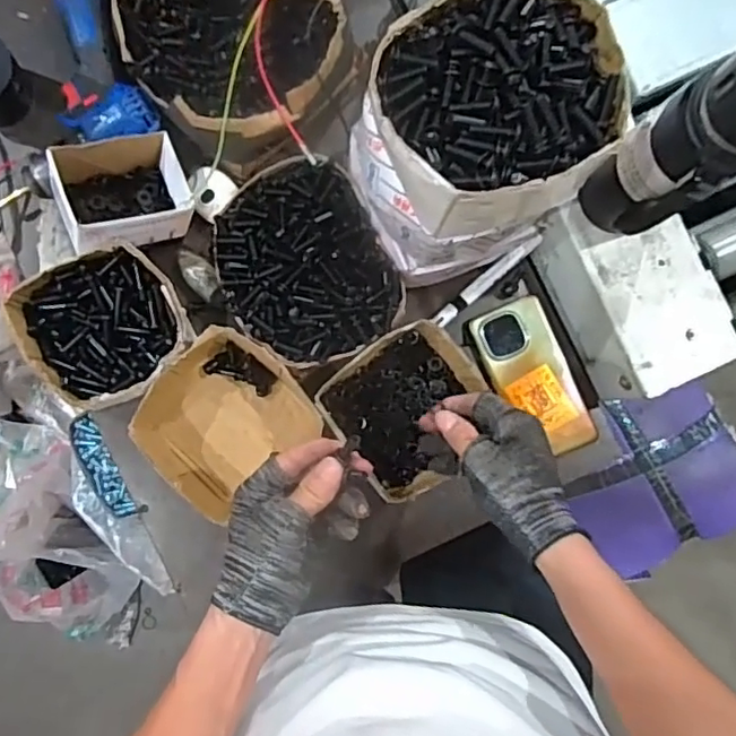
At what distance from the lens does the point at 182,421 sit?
652mm

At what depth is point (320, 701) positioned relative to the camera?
40.8cm

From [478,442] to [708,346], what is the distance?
0.29m

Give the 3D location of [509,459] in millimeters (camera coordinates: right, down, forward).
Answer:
(99, 68, 479)

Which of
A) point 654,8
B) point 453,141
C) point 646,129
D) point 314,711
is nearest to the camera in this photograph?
point 314,711

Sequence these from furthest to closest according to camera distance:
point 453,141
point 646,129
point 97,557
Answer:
point 97,557, point 646,129, point 453,141

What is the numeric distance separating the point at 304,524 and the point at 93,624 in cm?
99.2

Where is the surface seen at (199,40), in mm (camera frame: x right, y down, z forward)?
(-168, -318, 629)

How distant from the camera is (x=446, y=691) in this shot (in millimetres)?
410

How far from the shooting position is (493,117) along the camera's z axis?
17.43 inches

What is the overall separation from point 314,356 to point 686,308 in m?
0.35

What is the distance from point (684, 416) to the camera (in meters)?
1.08

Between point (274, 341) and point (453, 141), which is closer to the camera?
point (453, 141)

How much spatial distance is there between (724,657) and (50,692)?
5.053ft

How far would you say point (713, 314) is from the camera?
0.65 m

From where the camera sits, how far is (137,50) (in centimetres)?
61.5

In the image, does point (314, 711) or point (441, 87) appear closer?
point (314, 711)

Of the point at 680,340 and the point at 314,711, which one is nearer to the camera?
the point at 314,711

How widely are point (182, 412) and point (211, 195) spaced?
0.23 metres

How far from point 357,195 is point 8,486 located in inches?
37.99

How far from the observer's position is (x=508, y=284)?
689mm

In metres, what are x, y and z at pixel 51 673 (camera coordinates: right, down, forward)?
(-0.771, 0.744, 1.426)

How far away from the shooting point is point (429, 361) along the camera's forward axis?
0.67m
